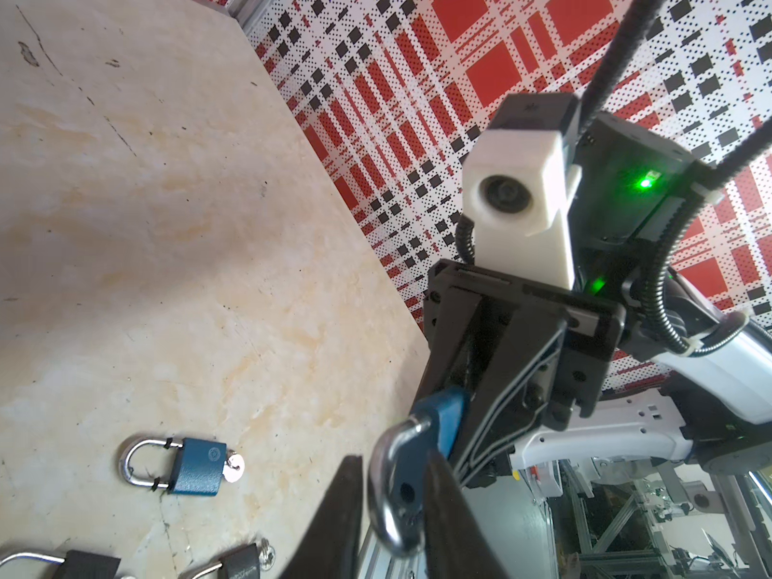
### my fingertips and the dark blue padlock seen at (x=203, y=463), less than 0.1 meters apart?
No

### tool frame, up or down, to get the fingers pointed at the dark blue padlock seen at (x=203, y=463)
Down

